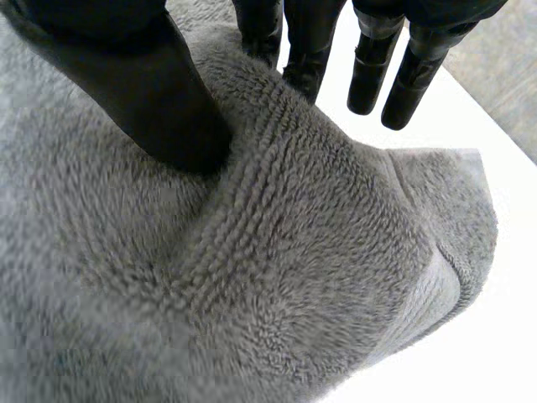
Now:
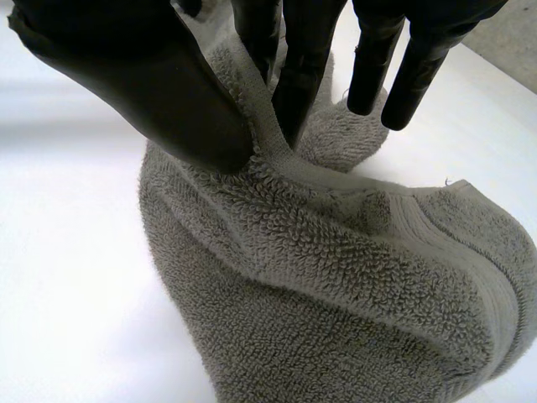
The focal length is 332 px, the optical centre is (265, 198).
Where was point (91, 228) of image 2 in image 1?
out of view
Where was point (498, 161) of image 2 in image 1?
[414, 136]
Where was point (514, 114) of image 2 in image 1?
[435, 94]
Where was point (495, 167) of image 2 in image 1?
[411, 141]
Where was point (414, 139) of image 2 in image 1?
[337, 102]
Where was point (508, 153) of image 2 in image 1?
[425, 129]
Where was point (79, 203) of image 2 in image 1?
out of view
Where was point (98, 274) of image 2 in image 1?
out of view
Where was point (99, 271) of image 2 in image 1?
out of view
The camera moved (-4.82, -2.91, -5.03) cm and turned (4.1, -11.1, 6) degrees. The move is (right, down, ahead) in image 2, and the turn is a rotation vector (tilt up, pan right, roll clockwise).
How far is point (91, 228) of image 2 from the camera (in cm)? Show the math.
In image 1: out of view, so can't triangulate
Estimated depth: about 35.7 cm
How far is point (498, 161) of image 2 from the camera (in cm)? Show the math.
In image 1: (414, 136)
Lens distortion: small
Without the rotation = (414, 136) rotated by (-4.1, 11.1, -6) degrees = (490, 134)
Disparity in y = 134 - 161 = -27 px
Pixels from centre = 134 - 198 = -64 px
Depth = (focal length * move down - pixels from centre * move ahead) / disparity = (332 * (-2.91) - (-64) * (-5.03)) / (-27) = (-966.12 - 321.92) / (-27) = -1288.04 / (-27) = 47.7 cm
